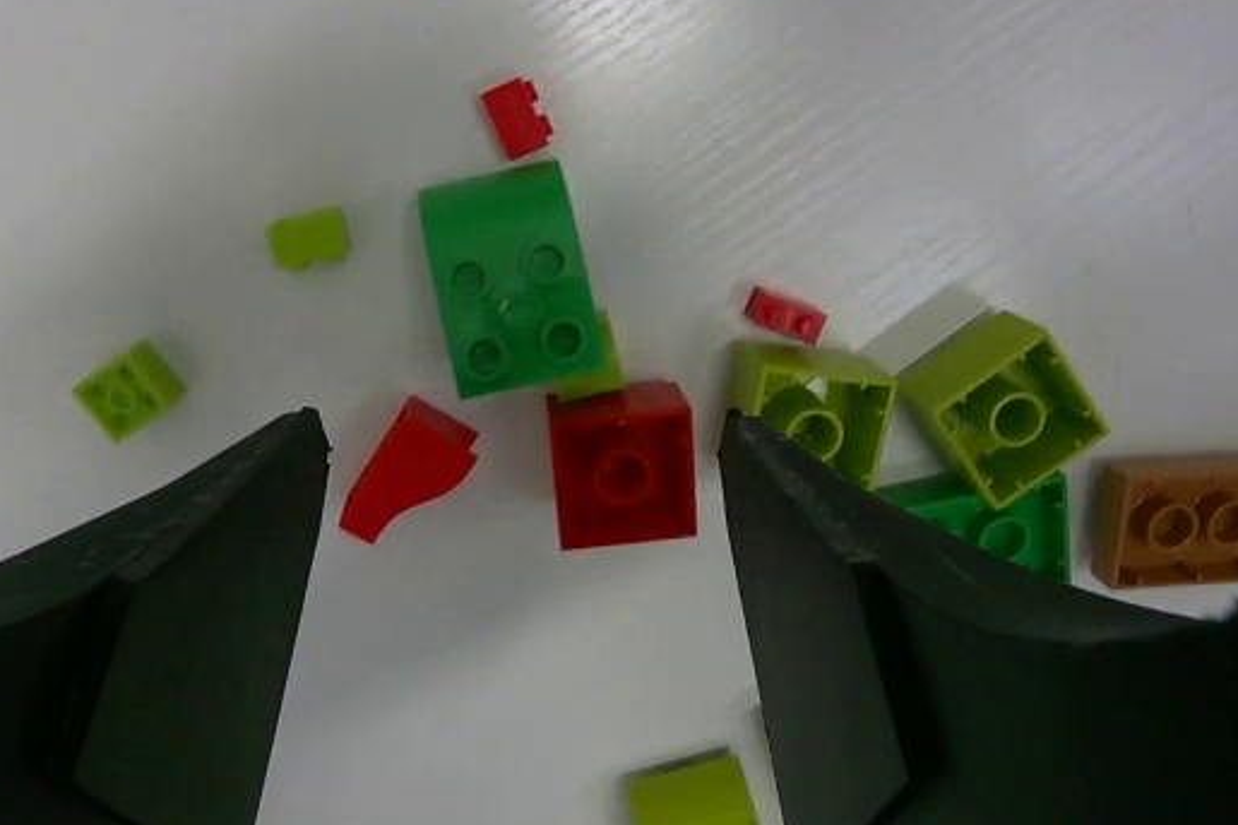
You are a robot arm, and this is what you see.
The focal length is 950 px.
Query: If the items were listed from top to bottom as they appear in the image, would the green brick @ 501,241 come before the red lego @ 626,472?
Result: Yes.
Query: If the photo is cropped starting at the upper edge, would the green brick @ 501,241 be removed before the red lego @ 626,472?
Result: Yes.
